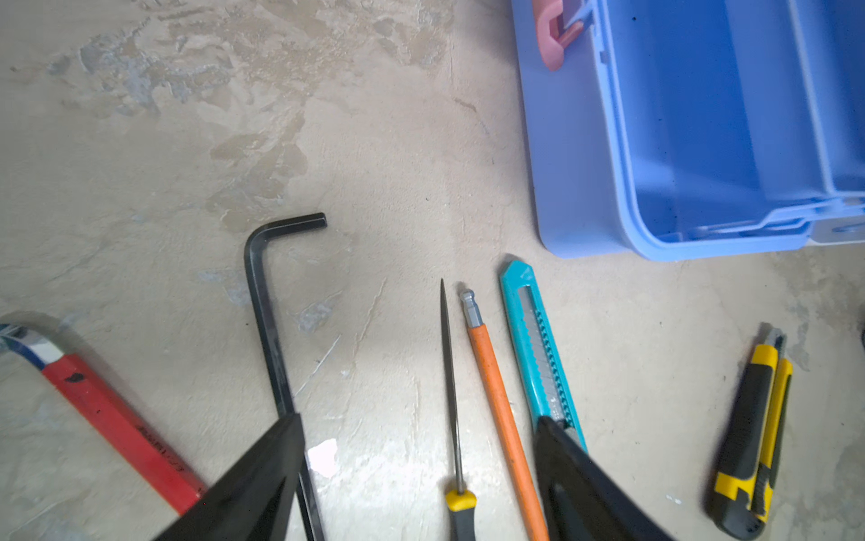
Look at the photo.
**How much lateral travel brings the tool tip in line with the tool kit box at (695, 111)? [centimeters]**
21.5 centimeters right

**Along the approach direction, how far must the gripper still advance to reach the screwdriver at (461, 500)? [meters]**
0.033 meters

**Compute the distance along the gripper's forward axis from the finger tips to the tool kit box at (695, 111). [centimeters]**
18.7 centimeters

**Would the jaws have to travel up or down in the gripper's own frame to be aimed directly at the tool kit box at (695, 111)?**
Up

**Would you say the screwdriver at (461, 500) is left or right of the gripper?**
Right

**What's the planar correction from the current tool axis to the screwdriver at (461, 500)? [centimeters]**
2.7 centimeters right; 10.0 centimeters down

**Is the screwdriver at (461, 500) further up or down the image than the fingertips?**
Down

